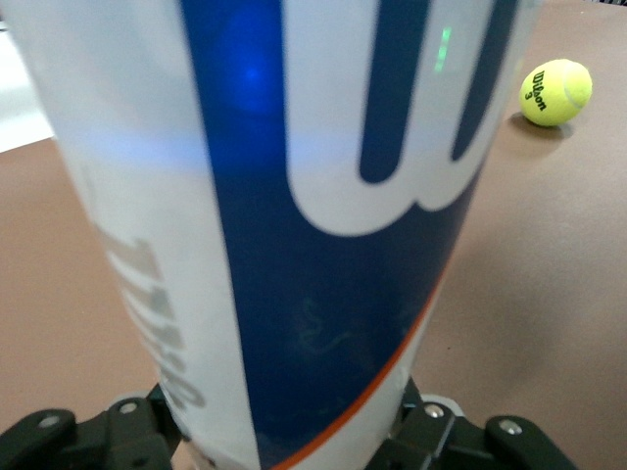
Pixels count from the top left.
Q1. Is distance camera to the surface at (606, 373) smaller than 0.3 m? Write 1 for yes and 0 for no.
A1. 1

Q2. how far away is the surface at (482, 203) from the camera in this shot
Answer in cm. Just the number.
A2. 33.5

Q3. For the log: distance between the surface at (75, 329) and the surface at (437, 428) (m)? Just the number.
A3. 0.229

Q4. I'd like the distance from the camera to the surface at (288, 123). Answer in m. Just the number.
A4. 0.061

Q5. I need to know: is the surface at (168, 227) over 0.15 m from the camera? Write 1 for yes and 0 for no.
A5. 0

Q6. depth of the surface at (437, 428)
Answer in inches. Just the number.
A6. 4.1

